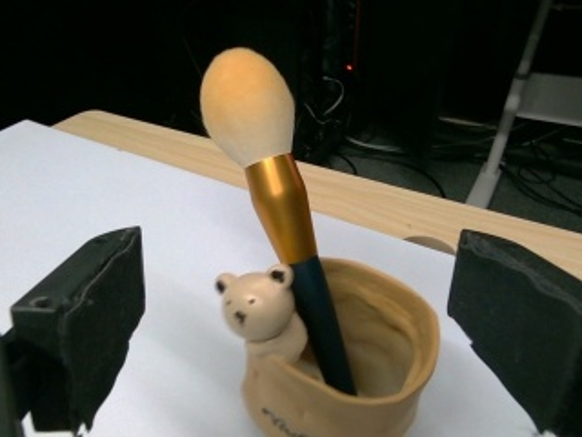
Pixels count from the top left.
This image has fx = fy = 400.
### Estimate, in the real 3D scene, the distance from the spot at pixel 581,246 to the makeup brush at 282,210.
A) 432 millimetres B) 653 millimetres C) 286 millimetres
C)

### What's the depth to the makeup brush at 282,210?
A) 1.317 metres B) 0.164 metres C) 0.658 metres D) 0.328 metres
B)

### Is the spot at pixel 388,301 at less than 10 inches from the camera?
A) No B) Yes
B)

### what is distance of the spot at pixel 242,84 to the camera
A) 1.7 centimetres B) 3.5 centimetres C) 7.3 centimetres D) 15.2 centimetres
D)

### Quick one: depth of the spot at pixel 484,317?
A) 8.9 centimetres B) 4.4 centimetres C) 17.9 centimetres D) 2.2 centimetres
A)

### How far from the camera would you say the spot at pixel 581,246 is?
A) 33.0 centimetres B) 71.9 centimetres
A)

